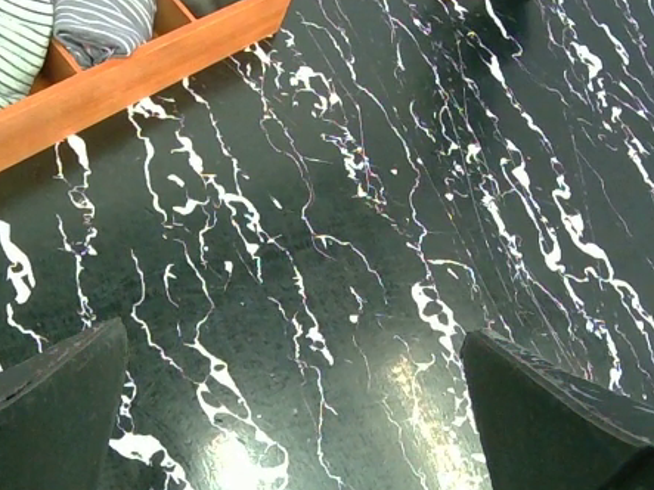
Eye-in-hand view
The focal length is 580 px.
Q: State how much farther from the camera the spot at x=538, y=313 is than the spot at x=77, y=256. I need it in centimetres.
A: approx. 10.7 cm
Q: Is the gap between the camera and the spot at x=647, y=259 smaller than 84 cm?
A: yes
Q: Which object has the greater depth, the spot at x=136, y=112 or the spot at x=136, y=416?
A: the spot at x=136, y=112
